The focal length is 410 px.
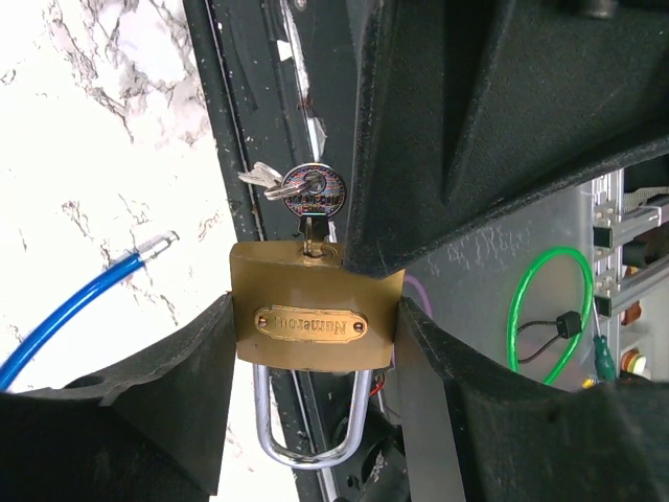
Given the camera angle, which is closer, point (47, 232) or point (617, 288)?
point (47, 232)

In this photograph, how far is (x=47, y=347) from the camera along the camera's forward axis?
11.85 inches

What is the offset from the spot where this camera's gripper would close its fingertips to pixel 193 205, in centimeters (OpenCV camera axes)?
(-11.1, -6.0, 18.6)

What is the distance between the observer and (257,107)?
0.350 m

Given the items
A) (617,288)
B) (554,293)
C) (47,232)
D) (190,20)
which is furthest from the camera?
(617,288)

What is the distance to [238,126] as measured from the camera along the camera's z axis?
346mm

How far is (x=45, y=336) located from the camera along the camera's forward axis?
29.3 centimetres

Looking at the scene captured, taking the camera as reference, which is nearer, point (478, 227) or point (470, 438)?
point (470, 438)

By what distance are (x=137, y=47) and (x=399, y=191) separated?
0.958 ft

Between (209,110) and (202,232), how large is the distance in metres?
0.100

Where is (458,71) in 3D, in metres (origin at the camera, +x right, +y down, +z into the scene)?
(0.024, -0.036, 0.080)

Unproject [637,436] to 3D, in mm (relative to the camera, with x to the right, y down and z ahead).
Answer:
(24, 15, 33)

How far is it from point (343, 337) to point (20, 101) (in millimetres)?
284

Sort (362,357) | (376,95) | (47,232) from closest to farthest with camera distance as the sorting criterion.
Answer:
(376,95)
(362,357)
(47,232)

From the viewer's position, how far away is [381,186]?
0.099m

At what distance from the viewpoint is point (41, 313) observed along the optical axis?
29.6cm

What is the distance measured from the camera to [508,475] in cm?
5.6

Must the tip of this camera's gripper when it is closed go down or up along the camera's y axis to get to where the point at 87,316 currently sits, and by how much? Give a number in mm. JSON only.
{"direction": "down", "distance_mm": 27}

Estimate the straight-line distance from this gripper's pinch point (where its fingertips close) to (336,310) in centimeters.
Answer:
1.6

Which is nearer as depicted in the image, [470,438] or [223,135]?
[470,438]

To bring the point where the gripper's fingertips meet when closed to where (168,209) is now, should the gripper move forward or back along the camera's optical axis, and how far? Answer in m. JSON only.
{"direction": "forward", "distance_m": 0.178}

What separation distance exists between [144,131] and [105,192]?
5.5 cm

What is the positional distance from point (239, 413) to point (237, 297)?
0.952ft

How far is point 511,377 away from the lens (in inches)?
3.09

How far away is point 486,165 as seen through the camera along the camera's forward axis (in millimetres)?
91

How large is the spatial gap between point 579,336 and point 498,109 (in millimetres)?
666

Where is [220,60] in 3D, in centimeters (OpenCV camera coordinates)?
(-9.5, -15.9, 33.0)
